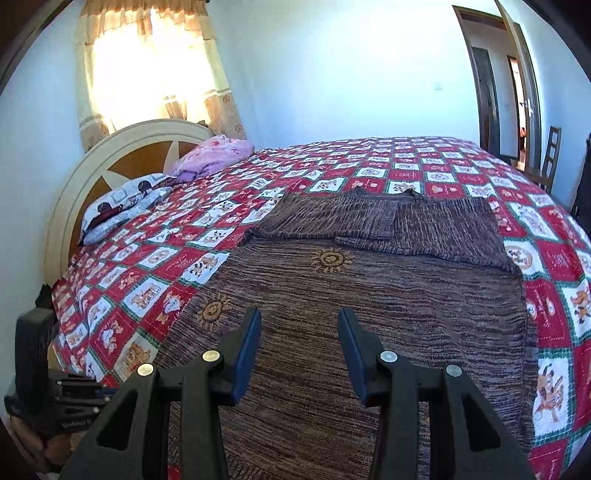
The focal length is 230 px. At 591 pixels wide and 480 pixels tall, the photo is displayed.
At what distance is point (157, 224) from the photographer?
546 mm

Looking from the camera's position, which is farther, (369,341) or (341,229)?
(341,229)

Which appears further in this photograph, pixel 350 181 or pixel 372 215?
pixel 350 181

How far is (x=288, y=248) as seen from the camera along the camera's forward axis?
0.296m

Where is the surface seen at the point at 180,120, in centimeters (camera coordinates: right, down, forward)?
(-89.6, -96.4, 130.6)

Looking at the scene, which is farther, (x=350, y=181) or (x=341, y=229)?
(x=350, y=181)

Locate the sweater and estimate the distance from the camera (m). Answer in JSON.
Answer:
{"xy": [369, 314], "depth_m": 0.181}

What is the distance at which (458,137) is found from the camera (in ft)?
5.163

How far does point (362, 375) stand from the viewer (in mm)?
67

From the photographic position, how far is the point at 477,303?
0.493 ft

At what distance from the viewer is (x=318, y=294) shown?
216 mm

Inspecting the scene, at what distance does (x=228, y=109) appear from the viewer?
1757mm

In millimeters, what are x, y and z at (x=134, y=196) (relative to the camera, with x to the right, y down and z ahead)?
(-800, -256, 850)

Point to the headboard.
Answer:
[110,155]

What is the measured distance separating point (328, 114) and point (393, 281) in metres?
2.227

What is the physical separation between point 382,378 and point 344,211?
1.029ft

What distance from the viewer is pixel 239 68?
5.915 ft

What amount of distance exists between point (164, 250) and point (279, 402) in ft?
1.212

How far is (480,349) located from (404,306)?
0.080 m
